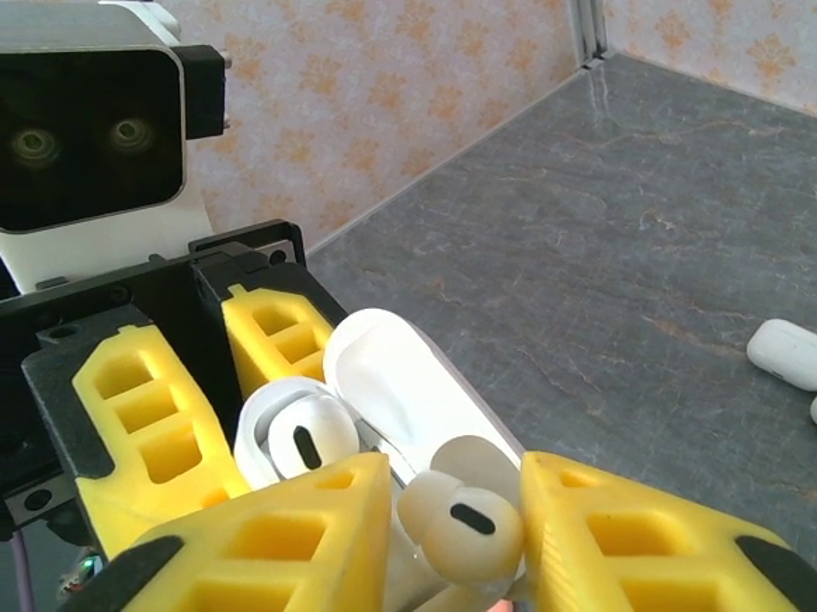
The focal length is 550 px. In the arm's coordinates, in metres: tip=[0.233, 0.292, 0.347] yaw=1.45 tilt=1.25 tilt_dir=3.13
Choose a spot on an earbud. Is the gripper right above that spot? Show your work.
Earbud: pixel (466, 528)
Going straight down, the gripper lands at: (457, 476)
Error right in the image ~ 0.003 m
Error up in the image ~ -0.011 m
Image right, in the arm's axes = (cos(yaw), sin(yaw)) = (cos(1.45), sin(1.45)) = (0.121, 0.993)
Image up, in the arm's axes = (-sin(yaw), cos(yaw)) = (-0.993, 0.121)
Move = error right * image right + error up * image up = 0.003 * (0.121, 0.993) + (-0.011) * (-0.993, 0.121) = (0.011, 0.002) m
Target = tip + move = (0.233, 0.292) + (0.011, 0.002) = (0.244, 0.294) m
Length of the move = sqrt(0.011**2 + 0.002**2) = 0.011 m
Lined up (within 0.02 m)? 0.011 < 0.02, so yes
